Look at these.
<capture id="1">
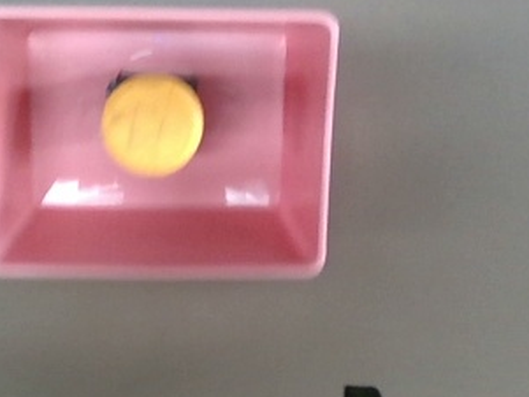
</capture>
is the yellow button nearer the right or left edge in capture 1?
left

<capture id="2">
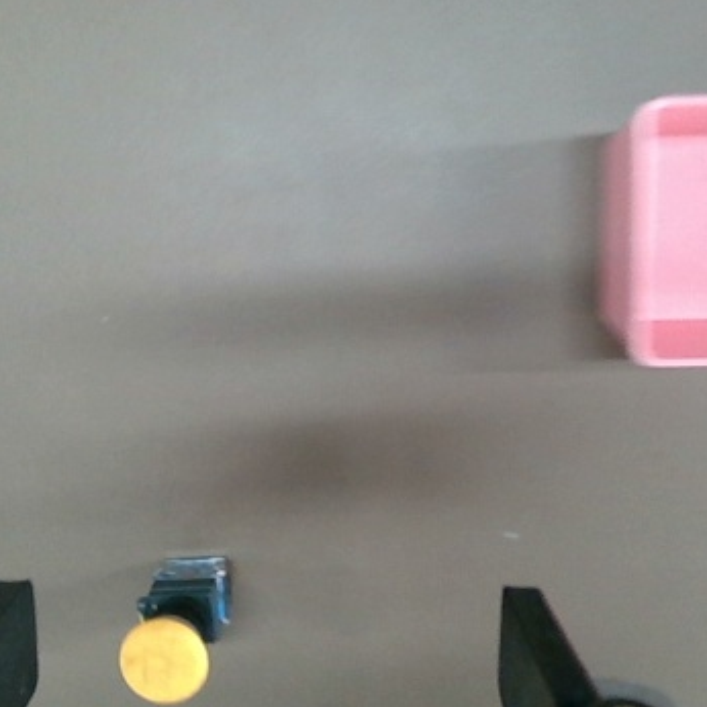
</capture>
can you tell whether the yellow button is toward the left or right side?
left

